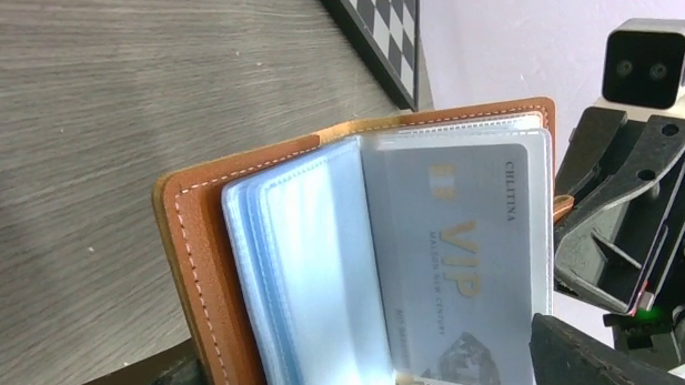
Based on this wrist cam shot, is the whitish-grey credit card at pixel (451, 214) left of where the TCP is now?
=> No.
